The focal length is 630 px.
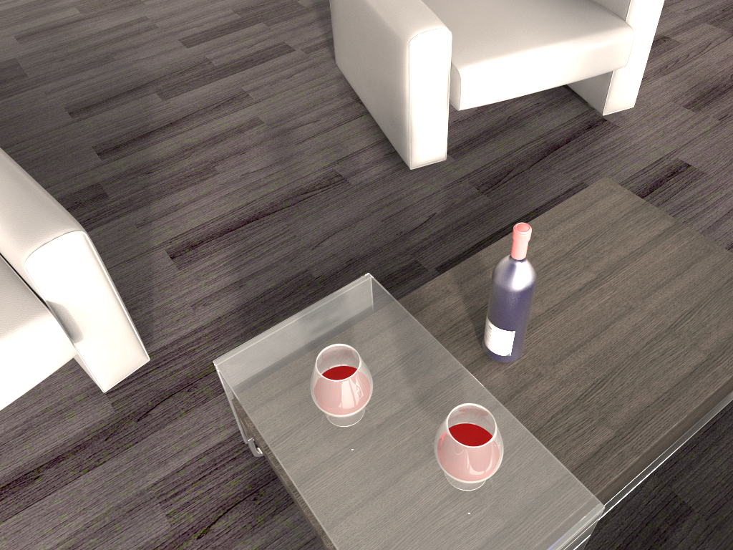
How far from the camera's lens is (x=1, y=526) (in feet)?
4.75

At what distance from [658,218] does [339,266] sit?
912mm

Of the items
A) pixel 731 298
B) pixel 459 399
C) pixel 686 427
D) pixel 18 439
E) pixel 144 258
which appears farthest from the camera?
pixel 144 258

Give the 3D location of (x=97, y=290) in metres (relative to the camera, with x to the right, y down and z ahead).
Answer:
(-0.62, 0.09, 1.46)

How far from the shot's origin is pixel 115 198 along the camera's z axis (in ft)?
7.40

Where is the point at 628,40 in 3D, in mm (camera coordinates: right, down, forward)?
(867, -695, 2101)

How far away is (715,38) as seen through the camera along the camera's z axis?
9.26 ft

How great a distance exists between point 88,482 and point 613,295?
52.2 inches

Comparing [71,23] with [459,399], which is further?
[71,23]

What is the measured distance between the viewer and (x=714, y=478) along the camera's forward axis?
1438 millimetres

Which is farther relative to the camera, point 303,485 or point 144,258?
point 144,258

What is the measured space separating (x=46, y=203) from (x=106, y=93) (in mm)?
1536

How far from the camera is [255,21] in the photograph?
3.18 meters

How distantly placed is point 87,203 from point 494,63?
4.82 ft

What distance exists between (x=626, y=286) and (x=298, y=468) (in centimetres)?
89

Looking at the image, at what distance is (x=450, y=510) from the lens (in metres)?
1.07

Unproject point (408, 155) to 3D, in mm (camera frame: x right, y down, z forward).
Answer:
(145, -328, 2196)

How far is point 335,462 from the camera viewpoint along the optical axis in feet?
3.74

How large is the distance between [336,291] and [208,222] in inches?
34.3

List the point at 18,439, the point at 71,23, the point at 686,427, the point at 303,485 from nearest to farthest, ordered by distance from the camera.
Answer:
the point at 303,485 → the point at 686,427 → the point at 18,439 → the point at 71,23

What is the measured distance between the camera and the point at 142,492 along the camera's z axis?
1.49 meters

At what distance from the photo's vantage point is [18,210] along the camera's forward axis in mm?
1384

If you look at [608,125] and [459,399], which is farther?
[608,125]
